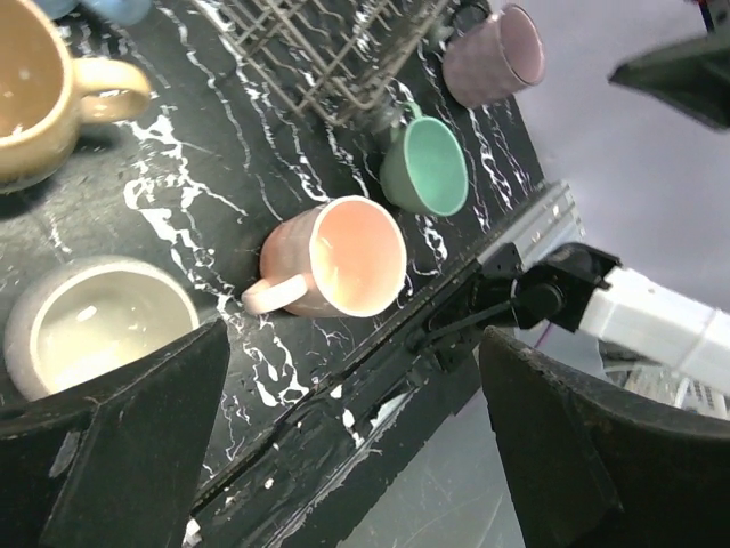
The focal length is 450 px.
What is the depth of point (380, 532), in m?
0.423
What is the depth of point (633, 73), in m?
0.206
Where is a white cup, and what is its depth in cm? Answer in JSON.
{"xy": [99, 313], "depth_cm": 29.4}
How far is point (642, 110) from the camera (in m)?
0.571
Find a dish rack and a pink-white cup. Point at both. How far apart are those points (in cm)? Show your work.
Dish rack: pixel (327, 56), depth ≈ 43.0 cm
Pink-white cup: pixel (333, 262), depth ≈ 38.4 cm
Gap in the image plane ≈ 20.0 cm
Depth gap = 43.0 - 38.4 = 4.6 cm
Straight-line distance = sqrt(gap in the image plane^2 + depth gap^2) = sqrt(20.0^2 + 4.6^2) = 20.5 cm
